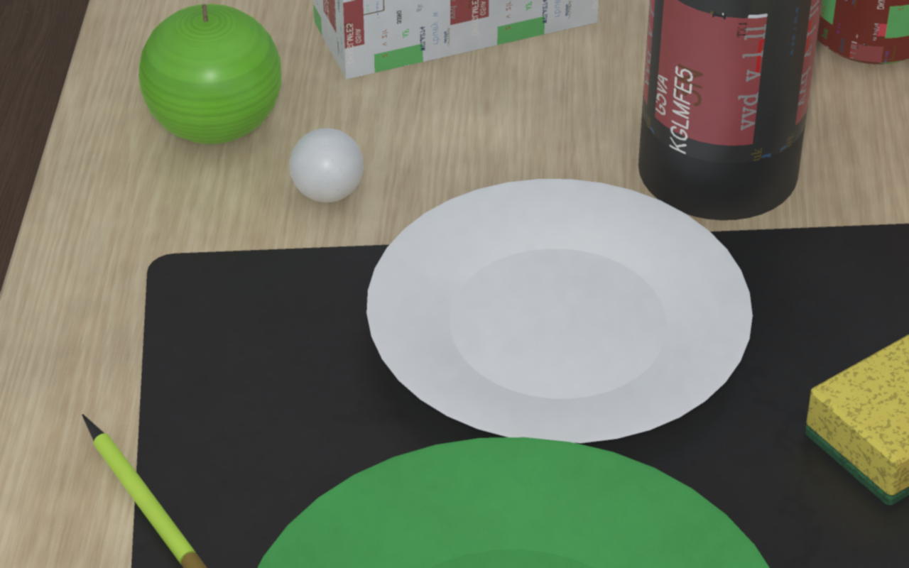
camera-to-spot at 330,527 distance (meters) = 1.05
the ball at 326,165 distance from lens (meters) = 1.22
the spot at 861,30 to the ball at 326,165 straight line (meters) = 0.33
